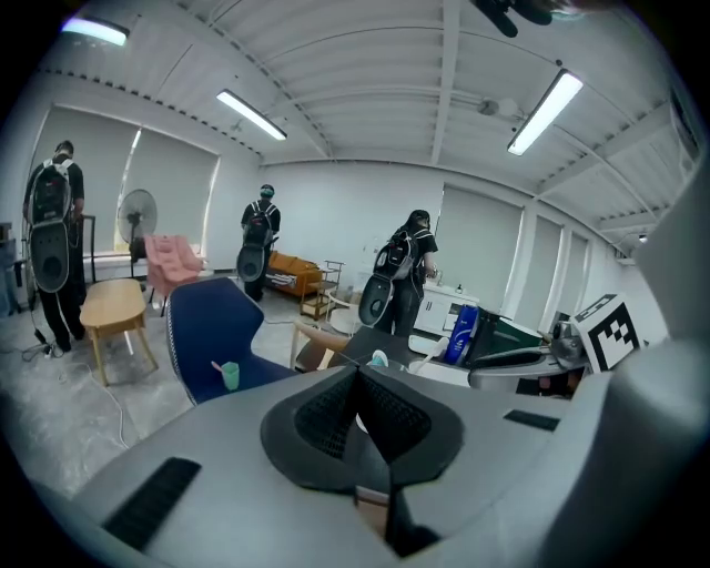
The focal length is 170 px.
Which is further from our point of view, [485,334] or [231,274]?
[231,274]

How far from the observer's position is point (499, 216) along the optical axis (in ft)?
7.548

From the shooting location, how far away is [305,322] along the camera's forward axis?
2067 millimetres

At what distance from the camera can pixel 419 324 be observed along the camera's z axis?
2387mm

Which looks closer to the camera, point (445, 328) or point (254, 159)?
point (445, 328)

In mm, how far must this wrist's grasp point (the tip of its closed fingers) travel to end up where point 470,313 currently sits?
477

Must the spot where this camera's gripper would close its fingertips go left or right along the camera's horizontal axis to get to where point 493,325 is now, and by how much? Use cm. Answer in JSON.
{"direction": "right", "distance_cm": 40.7}

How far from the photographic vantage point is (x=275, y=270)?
9.562ft

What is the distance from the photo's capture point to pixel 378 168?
8.726ft

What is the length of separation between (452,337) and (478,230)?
9.393 feet

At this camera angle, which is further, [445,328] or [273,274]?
[273,274]

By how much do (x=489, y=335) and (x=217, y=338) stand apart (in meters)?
0.935

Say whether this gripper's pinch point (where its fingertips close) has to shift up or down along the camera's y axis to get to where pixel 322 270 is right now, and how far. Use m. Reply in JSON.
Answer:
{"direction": "up", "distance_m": 0.226}

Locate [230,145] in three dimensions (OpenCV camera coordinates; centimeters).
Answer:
(-262.3, -283.1, 238.3)

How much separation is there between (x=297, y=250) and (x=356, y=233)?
127.0cm

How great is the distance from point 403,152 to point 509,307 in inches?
126.49

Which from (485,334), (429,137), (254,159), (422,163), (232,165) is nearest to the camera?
(485,334)

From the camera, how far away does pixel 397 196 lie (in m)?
2.653

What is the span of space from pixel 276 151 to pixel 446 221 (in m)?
3.810

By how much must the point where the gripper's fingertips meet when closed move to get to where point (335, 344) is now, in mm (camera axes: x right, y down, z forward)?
(-90, 183, 502)

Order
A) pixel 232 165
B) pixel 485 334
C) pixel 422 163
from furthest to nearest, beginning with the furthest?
pixel 232 165 → pixel 422 163 → pixel 485 334

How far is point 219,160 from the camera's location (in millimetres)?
2338

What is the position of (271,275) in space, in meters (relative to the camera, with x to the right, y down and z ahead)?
(-1.465, -0.116, 2.679)

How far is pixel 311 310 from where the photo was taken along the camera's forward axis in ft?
7.331

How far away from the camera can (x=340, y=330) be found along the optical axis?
1988 millimetres

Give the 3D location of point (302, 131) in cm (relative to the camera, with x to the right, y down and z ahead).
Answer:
(-82.5, -228.0, 195.2)

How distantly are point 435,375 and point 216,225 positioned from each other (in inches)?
168.23
